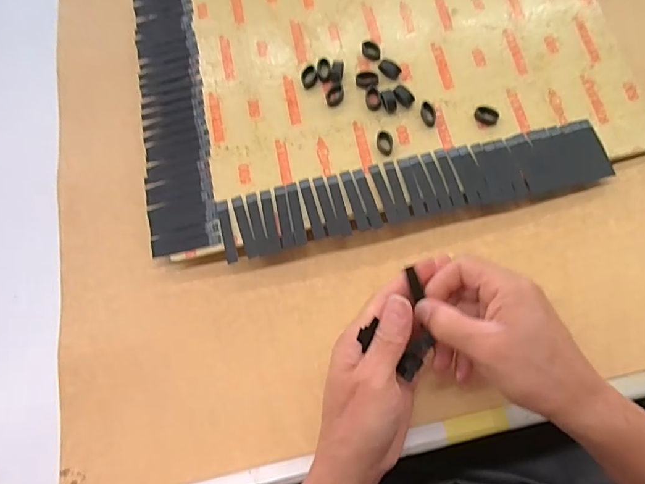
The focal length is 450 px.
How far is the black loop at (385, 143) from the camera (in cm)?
39.6
